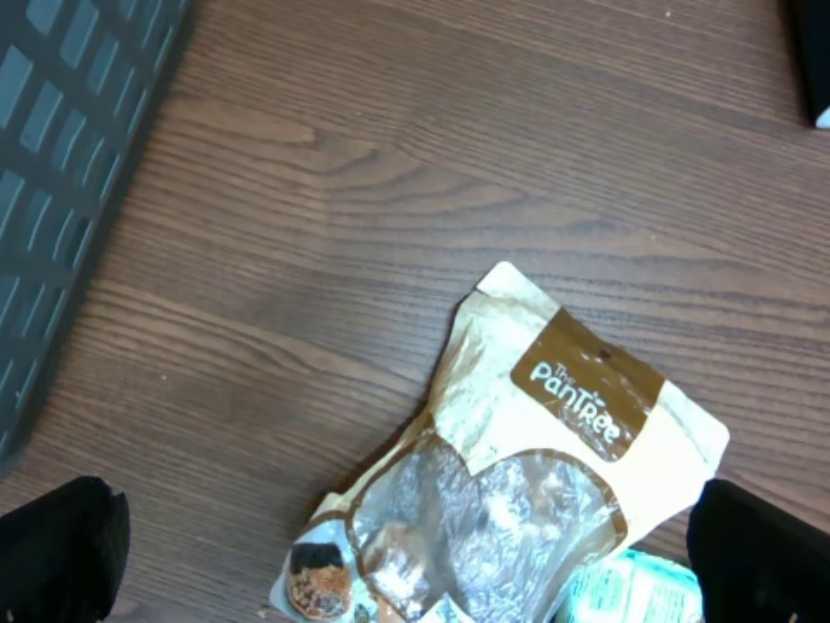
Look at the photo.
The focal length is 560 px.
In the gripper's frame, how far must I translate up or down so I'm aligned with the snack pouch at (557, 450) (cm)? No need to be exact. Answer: Down: 12 cm
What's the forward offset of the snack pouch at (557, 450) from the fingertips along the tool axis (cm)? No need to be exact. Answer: 16 cm
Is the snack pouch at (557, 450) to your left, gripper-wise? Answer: No
